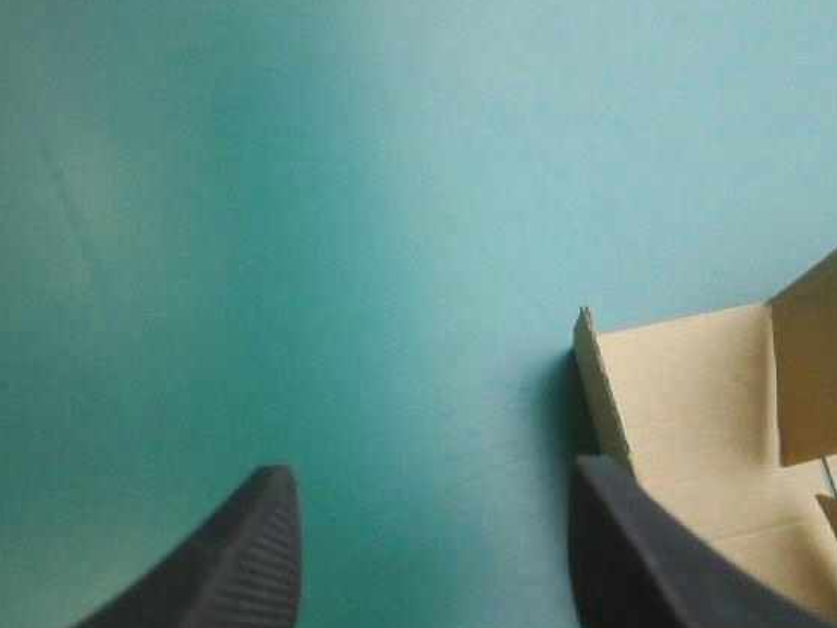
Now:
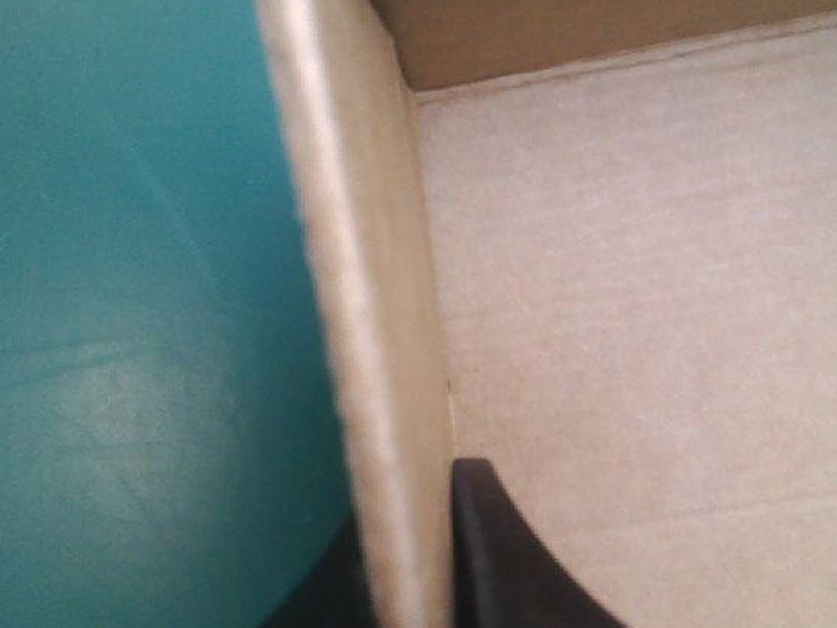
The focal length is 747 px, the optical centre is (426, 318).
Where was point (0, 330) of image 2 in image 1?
[512, 437]
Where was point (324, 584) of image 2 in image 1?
on the gripper
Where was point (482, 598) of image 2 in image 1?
on the gripper
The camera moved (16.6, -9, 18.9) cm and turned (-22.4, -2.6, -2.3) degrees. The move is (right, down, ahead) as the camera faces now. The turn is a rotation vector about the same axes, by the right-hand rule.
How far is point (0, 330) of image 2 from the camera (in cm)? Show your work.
Same point in image 1: (512, 437)
Lens distortion: small
Corrected for the turn = (512, 437) rotated by (22.4, 2.6, 2.3) degrees = (549, 145)
Shift in x = 549 - 0 = 549 px
Pixels from centre = 549 - 426 = 123 px
Depth = (focal length · move right - pixels from centre · move ahead) / shift = (747 · 16.6 - 123 · 18.9) / 549 = (12400.2 - 2324.7) / 549 = 10075.5 / 549 = 18.4 cm
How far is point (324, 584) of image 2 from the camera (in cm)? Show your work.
Same point in image 1: it moves with the camera, so can't triangulate
Estimated depth ≈ 8.2 cm
